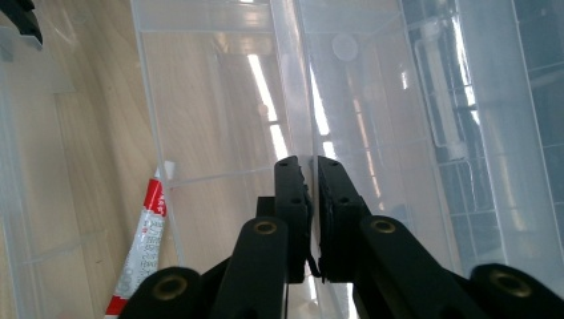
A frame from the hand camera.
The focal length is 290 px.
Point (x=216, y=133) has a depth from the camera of 286 mm.
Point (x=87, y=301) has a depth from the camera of 234 mm.
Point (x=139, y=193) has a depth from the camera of 256 mm.
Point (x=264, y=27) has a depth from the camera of 316 mm.
